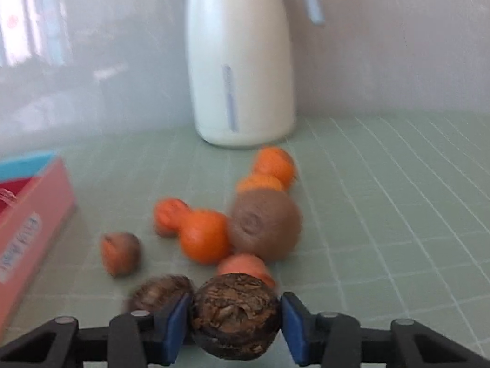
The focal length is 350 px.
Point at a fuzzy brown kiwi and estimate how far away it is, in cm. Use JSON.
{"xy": [266, 225], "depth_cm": 20.1}
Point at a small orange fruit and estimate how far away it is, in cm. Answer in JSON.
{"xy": [170, 215], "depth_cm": 26.8}
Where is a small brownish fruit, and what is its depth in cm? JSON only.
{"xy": [121, 253], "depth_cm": 22.6}
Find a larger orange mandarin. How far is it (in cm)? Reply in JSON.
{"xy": [204, 236], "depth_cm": 22.6}
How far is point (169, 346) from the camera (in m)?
0.090
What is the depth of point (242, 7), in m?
0.329
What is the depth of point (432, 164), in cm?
34.1
